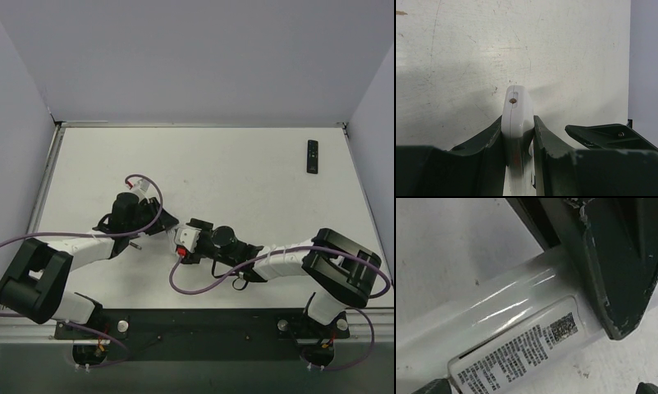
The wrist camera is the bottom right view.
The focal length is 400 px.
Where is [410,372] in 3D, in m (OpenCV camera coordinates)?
(-0.041, 0.027, 0.140)

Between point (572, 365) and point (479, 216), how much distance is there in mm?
106

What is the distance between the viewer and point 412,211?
0.758 feet

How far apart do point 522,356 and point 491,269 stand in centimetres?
9.5

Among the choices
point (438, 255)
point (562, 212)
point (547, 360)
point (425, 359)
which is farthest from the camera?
point (438, 255)

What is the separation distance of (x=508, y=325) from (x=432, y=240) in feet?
0.333

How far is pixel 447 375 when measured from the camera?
144 mm

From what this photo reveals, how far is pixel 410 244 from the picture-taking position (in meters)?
0.223

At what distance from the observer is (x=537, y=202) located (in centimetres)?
15.8

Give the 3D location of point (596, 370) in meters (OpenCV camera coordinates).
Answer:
(0.044, 0.047, 0.245)

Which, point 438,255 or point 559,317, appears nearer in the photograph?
point 559,317

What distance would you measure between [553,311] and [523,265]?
0.070 ft

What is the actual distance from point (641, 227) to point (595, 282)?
0.080 ft

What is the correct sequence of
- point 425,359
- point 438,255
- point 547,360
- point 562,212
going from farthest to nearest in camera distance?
point 438,255 → point 547,360 → point 425,359 → point 562,212

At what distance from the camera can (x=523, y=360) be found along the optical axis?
6.11 inches

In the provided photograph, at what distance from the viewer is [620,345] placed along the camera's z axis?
0.260 meters

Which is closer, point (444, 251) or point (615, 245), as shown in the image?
point (615, 245)

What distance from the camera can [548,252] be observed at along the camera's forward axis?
15.8 centimetres

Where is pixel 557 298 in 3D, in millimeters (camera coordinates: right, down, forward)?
(12, 1, 155)

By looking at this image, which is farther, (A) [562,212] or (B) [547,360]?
(B) [547,360]

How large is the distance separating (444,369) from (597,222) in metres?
0.074

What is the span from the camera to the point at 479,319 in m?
0.146

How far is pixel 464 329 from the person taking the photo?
0.144 meters
